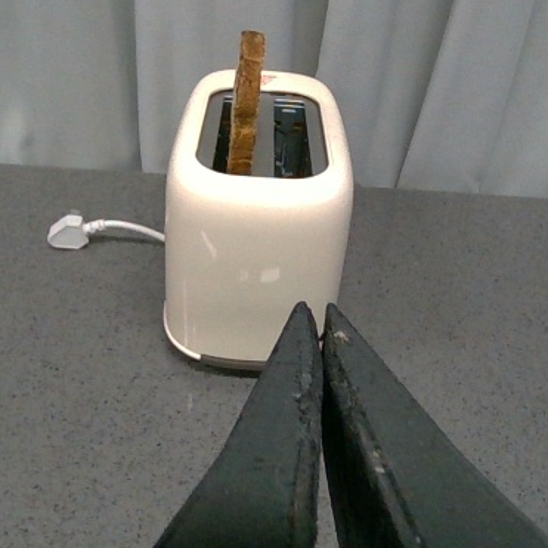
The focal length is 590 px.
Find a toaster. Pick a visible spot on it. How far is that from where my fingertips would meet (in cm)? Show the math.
Where the fingertips would meet: at (313, 323), depth ≈ 10.2 cm
Toaster: at (256, 244), depth ≈ 37.7 cm
Ahead = object depth − fingertip depth = 37.7 − 10.2 = 27.5 cm
Right of the fingertips ≈ -0.8 cm
Down from the fingertips ≈ -0.1 cm
Straight-line distance = √(ahead² + right² + down²) = √(27.5² + (-0.8)² + (-0.1)²) = 27.5 cm
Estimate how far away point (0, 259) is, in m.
0.55
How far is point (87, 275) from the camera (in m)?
0.53
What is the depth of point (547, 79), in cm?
61.5
